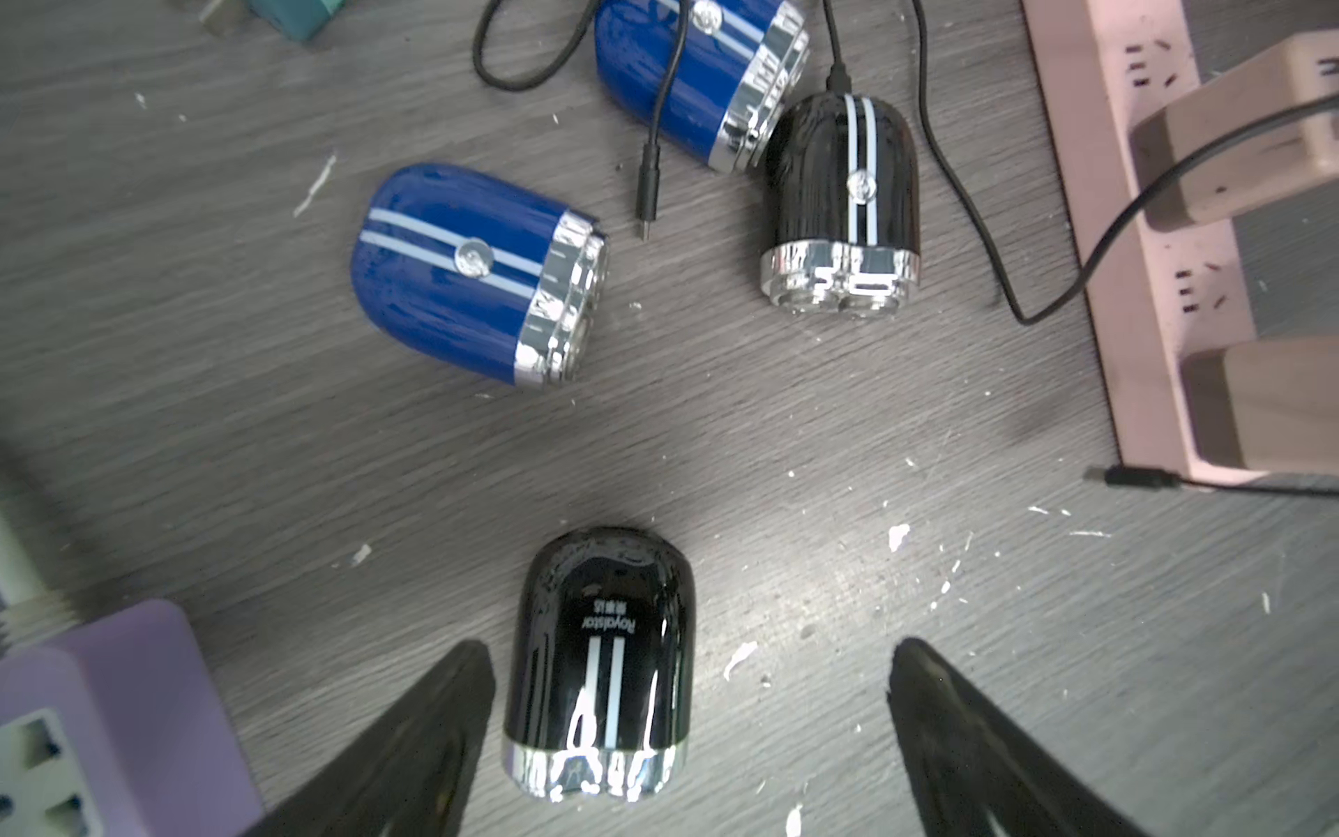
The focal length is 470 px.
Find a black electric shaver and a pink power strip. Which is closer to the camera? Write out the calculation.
Black electric shaver: pixel (602, 669), depth ≈ 13.0 cm
Pink power strip: pixel (1169, 303), depth ≈ 18.1 cm
Compare the depths: 13.0 < 18.1
Closer to the camera: black electric shaver
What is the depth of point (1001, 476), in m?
0.19
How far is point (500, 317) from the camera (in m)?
0.13
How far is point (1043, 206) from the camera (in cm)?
20.5
